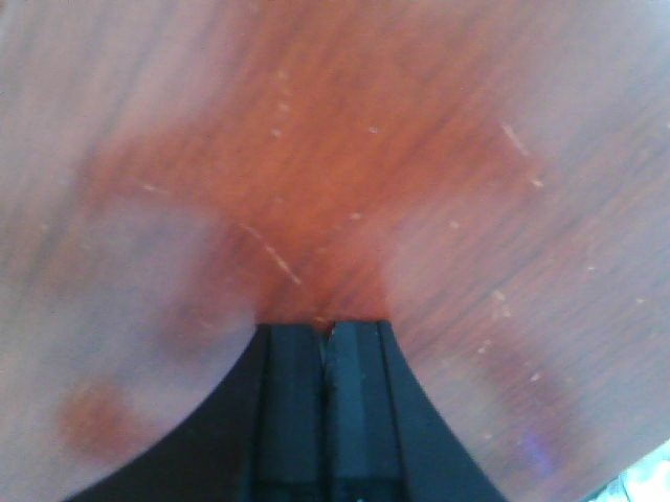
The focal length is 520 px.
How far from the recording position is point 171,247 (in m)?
0.10

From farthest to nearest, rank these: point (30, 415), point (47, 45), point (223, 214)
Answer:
point (30, 415), point (223, 214), point (47, 45)

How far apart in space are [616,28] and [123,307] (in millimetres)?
106

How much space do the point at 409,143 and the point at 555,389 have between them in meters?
0.08

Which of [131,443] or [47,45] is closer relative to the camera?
[47,45]

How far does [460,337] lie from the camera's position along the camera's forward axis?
0.12 m

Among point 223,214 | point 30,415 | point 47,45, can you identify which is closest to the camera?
point 47,45

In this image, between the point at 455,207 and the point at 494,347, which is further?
the point at 494,347

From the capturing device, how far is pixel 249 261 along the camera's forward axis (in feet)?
0.34

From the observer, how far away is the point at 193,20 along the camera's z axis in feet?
0.26

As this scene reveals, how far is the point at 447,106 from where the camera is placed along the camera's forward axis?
94 millimetres

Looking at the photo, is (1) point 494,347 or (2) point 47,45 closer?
(2) point 47,45

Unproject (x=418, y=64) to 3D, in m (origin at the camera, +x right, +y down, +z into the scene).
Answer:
(0.015, -0.027, 0.086)

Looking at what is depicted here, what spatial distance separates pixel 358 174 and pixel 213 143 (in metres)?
0.03

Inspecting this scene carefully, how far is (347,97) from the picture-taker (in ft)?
0.28

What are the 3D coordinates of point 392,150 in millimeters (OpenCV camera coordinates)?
(13, -15, 96)

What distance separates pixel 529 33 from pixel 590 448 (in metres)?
0.12

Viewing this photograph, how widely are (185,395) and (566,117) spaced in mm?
103

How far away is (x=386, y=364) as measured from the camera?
9.6 cm

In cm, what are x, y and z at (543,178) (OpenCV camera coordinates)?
(4.7, -1.1, 11.2)

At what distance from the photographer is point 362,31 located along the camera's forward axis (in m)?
0.08

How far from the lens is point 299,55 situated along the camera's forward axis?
8.3 cm
